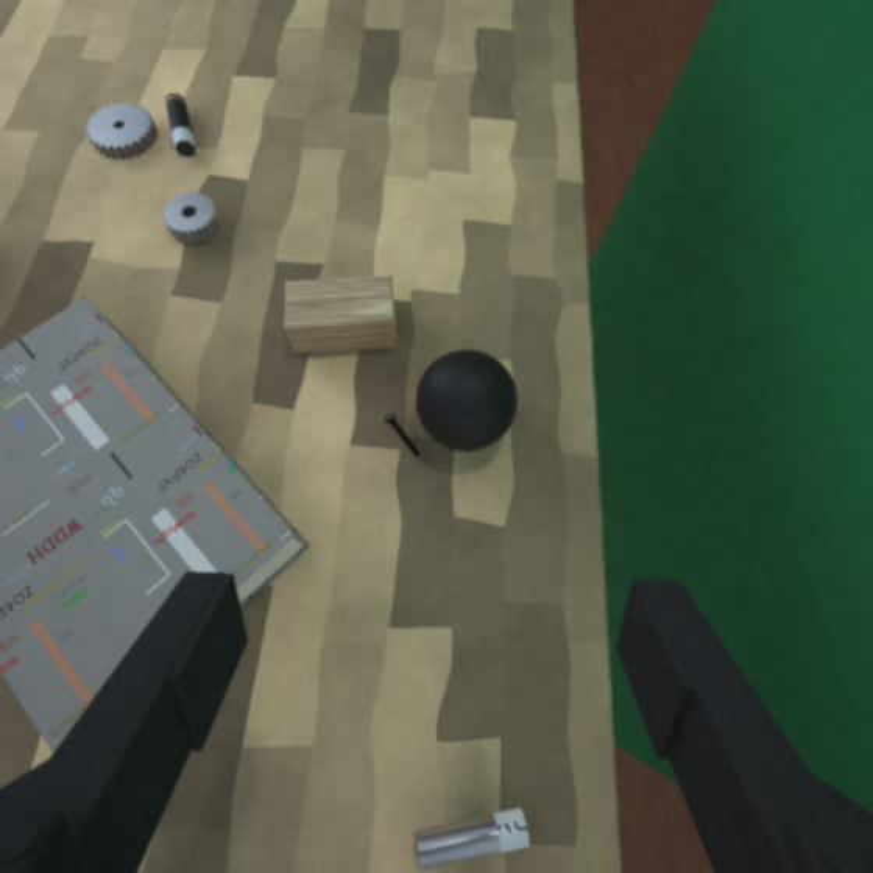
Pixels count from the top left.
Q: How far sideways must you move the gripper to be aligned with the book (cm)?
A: 16.0 cm left.
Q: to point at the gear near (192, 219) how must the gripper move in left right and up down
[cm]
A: 16.4 cm left; 6.0 cm up.
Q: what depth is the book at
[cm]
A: ~24.3 cm.
